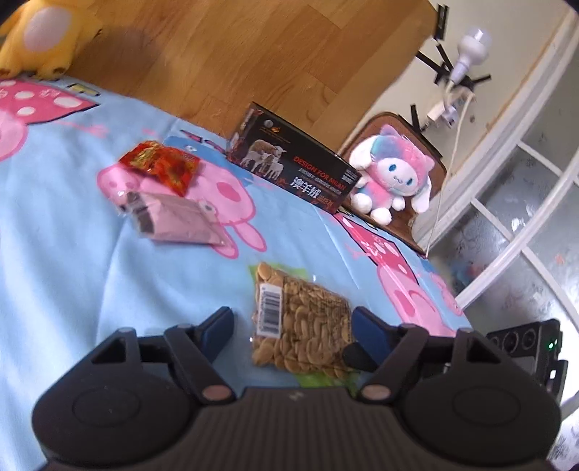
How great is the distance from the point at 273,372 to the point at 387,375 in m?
0.098

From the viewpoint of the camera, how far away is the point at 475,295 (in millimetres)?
611

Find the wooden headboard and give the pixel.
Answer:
(235, 58)

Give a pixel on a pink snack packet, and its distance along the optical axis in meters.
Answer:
[173, 217], 0.166 meters

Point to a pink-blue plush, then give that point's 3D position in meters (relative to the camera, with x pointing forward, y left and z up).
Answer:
[393, 174], at (0.522, -0.202, 0.155)

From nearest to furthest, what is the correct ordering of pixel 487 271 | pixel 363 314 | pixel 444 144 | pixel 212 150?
1. pixel 363 314
2. pixel 212 150
3. pixel 487 271
4. pixel 444 144

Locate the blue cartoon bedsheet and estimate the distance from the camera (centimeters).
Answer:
(72,275), 10.2 centimeters

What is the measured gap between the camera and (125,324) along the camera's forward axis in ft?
0.357

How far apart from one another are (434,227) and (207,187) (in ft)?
2.505

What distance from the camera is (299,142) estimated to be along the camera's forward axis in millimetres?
357

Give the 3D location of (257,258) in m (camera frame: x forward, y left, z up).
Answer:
(0.220, 0.032, -0.008)

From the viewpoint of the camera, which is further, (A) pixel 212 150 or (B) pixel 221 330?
(A) pixel 212 150

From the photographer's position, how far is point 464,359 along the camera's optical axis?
0.063 metres

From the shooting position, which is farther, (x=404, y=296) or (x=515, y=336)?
(x=404, y=296)

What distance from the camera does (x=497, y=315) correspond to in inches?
21.79

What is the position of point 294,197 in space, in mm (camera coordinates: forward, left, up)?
(390, 3, 76)

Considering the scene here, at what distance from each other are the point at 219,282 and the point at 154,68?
42.7 centimetres

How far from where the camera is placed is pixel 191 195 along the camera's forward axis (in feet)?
0.745

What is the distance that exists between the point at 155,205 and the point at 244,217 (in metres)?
0.105

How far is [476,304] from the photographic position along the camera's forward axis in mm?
611

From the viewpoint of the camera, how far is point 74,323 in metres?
0.088

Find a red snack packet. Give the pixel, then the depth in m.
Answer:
(160, 167), 0.210 m
